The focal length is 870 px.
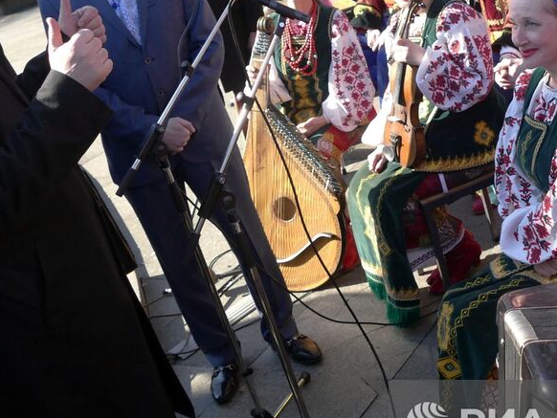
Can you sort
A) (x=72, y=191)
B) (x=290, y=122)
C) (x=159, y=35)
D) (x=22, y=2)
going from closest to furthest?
1. (x=72, y=191)
2. (x=159, y=35)
3. (x=290, y=122)
4. (x=22, y=2)

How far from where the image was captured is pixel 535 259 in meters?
2.61

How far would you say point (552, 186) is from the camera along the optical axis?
254 cm

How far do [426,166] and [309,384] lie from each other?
1.01 metres

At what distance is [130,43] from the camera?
3363 mm

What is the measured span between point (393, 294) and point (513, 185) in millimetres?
1088

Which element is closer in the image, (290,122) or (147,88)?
(147,88)

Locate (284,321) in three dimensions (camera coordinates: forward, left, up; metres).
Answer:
(3.78, -0.03, -0.47)

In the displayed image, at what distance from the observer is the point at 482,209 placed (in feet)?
15.6

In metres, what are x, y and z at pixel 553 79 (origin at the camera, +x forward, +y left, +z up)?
(2.70, -0.89, 0.41)

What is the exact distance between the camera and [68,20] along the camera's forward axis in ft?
8.75

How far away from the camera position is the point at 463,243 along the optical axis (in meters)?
4.14

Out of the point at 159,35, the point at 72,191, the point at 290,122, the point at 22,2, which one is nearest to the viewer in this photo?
the point at 72,191

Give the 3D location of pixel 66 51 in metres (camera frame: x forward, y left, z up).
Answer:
(2.28, 0.53, 0.40)

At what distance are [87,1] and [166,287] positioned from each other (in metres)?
2.00

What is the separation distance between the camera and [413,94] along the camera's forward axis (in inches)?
144

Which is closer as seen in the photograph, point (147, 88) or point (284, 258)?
point (147, 88)

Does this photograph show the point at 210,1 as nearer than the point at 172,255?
No

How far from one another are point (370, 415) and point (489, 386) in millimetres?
705

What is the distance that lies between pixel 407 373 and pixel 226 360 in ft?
2.55

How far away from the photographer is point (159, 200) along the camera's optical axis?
354 cm

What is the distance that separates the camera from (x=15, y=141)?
7.27ft

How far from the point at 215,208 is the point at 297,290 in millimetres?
1840
